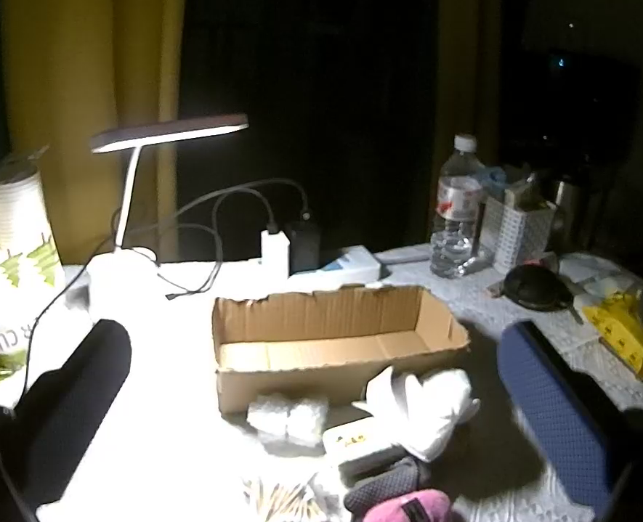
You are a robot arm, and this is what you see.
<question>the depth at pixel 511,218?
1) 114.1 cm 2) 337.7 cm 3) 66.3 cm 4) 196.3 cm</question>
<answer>3) 66.3 cm</answer>
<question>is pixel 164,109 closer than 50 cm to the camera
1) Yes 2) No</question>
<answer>2) No</answer>
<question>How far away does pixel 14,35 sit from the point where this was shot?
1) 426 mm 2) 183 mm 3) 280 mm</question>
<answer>1) 426 mm</answer>
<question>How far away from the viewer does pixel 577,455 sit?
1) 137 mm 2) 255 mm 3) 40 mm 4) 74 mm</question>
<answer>4) 74 mm</answer>
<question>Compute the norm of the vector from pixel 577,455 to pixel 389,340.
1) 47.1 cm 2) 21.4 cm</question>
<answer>1) 47.1 cm</answer>
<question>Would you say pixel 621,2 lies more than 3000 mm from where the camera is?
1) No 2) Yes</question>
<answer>1) No</answer>
